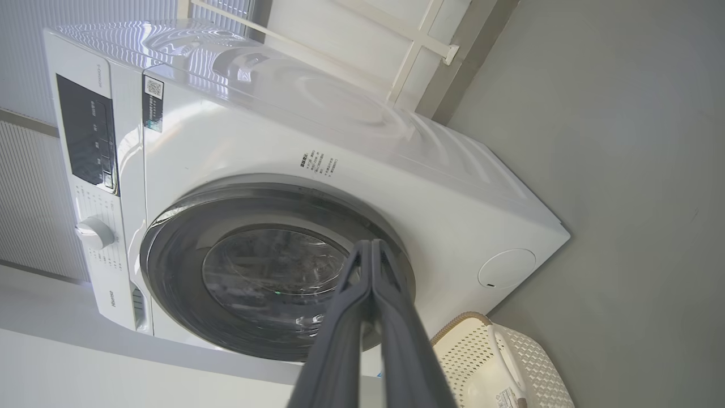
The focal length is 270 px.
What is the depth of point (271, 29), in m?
0.90
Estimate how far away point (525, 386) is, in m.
0.34
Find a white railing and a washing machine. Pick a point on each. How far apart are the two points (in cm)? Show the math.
White railing: pixel (414, 33), depth: about 89.8 cm
Washing machine: pixel (245, 166), depth: about 36.2 cm
Gap across the image: about 60.7 cm
Depth gap = 89.8 - 36.2 = 53.6 cm
Distance = sqrt(gap across the image^2 + depth gap^2) = sqrt(60.7^2 + 53.6^2) = 81.0 cm
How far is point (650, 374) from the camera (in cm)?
30.5
